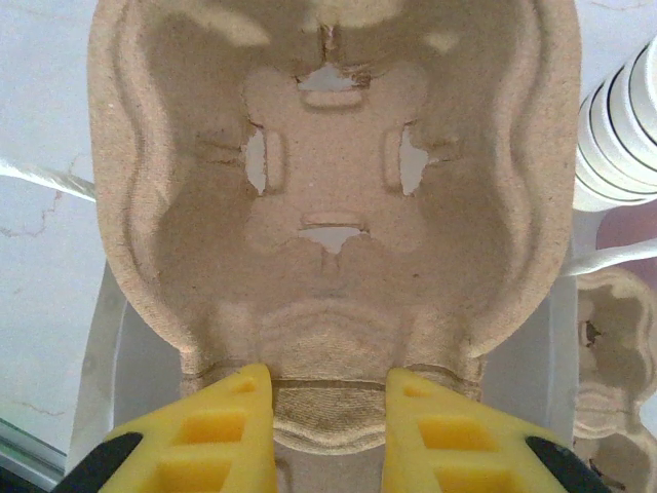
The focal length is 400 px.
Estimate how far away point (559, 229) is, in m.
0.084
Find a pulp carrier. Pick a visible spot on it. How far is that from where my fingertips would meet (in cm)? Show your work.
Where the fingertips would meet: at (332, 390), depth ~ 9.4 cm
Pulp carrier: at (329, 175), depth ~ 11.9 cm
Ahead = object depth - fingertip depth = 11.9 - 9.4 = 2.5 cm
Right of the fingertips ~ -0.1 cm
Down from the fingertips ~ -5.5 cm
Straight-line distance = sqrt(ahead**2 + right**2 + down**2) = sqrt(2.5**2 + (-0.1)**2 + (-5.5)**2) = 6.0 cm
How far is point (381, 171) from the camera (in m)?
0.118
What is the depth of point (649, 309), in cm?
29.9
